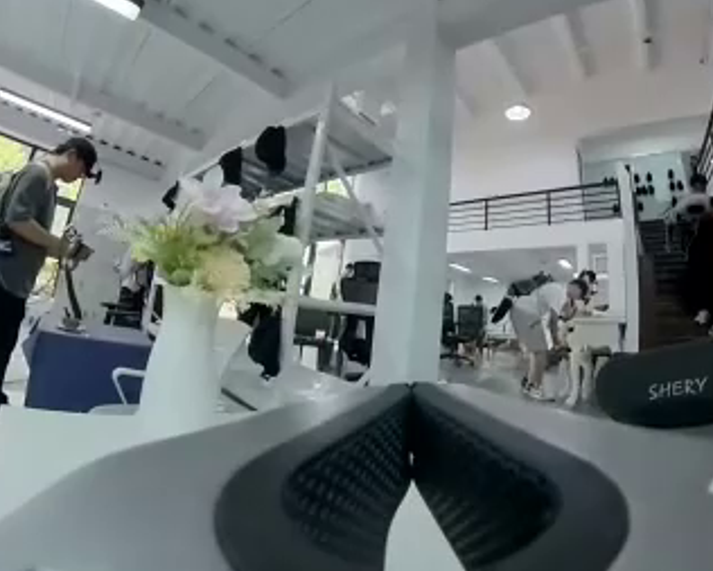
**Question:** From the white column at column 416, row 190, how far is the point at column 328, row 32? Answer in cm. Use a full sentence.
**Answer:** Taking depth into account, the white column at column 416, row 190 and the point at column 328, row 32 are 162.0 centimetres apart.

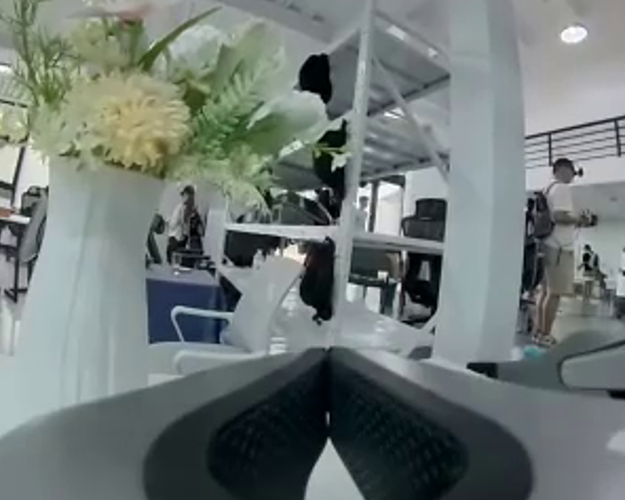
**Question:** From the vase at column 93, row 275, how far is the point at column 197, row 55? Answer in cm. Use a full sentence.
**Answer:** Taking depth into account, the vase at column 93, row 275 and the point at column 197, row 55 are 16.3 centimetres apart.

